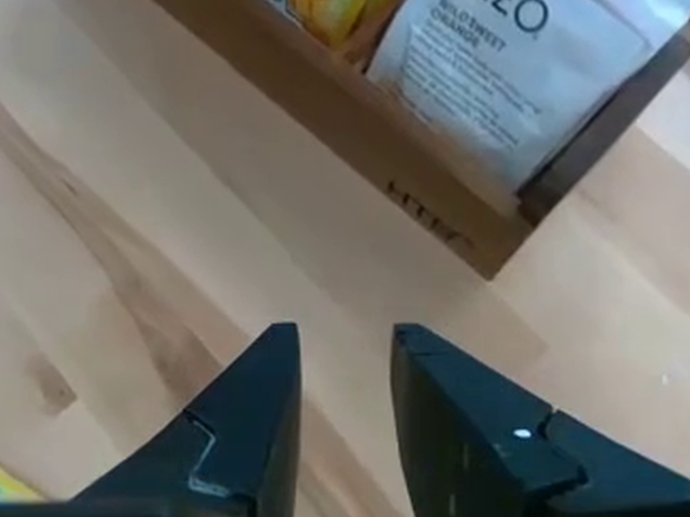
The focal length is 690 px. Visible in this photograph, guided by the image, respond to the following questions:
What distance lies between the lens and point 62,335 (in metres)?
0.236

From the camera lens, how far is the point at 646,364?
0.240 m

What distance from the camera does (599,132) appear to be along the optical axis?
19.5 centimetres

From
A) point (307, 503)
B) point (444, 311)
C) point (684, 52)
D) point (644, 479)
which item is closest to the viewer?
point (644, 479)

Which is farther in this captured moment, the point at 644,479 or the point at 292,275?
the point at 292,275

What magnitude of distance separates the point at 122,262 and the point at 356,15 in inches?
4.63

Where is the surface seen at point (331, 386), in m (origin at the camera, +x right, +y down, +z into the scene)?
(-0.005, 0.043, 0.234)

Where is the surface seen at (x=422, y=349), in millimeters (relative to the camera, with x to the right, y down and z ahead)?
(10, 12, 96)

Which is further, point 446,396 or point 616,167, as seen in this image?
point 616,167

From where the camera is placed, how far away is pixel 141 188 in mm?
253

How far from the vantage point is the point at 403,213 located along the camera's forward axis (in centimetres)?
25.3

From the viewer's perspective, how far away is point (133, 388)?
0.760 ft

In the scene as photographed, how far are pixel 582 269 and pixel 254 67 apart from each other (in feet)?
0.455

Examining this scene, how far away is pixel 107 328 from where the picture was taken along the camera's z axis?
23.7 cm

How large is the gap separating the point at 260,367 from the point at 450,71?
150mm

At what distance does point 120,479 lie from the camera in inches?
2.36

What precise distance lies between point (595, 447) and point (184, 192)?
206mm

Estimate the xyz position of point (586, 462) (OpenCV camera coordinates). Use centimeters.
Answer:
(2.2, 1.9, 6.7)

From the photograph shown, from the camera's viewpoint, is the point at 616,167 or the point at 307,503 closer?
the point at 307,503

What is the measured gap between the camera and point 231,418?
73 millimetres

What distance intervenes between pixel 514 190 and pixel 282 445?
15.5cm

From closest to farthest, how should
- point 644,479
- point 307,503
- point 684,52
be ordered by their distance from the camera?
point 644,479, point 684,52, point 307,503

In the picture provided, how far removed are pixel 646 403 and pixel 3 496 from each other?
0.212 m
